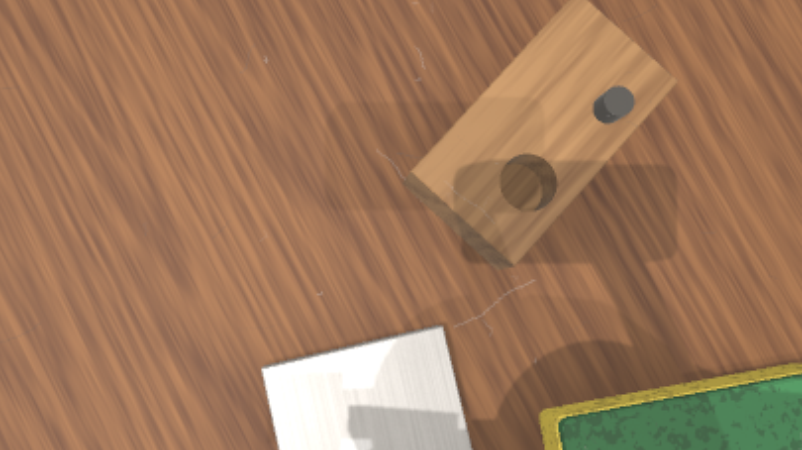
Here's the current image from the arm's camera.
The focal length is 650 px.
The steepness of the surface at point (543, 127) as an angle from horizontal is 0 degrees.
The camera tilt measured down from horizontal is 79 degrees.
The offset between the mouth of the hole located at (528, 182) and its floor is 1.5 centimetres.
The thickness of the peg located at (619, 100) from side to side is 1.1 centimetres.
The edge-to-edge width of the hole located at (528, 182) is 2.0 centimetres.
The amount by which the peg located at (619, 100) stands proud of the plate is 0.9 centimetres.
